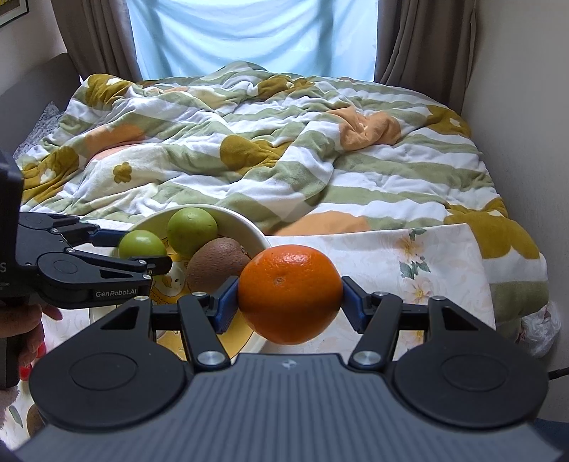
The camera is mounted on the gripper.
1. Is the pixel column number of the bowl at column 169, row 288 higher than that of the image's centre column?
No.
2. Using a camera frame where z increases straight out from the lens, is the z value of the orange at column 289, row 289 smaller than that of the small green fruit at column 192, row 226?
Yes.
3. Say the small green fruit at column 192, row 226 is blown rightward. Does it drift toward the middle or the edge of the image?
The middle.
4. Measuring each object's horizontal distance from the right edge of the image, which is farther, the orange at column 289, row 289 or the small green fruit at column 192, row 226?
The small green fruit.
